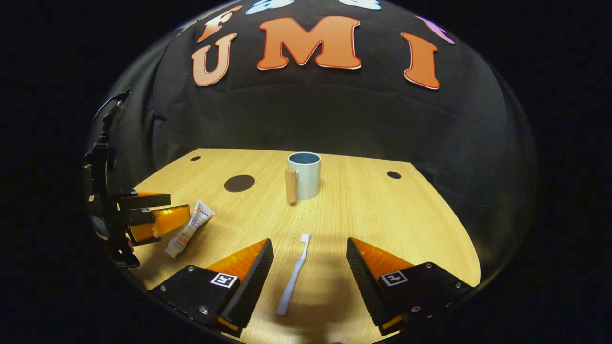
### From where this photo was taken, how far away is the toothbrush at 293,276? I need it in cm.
16.7

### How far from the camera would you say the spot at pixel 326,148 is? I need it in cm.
58.6

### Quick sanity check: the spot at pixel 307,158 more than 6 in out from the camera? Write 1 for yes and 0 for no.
1

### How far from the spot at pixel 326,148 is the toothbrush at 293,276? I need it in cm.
51.2

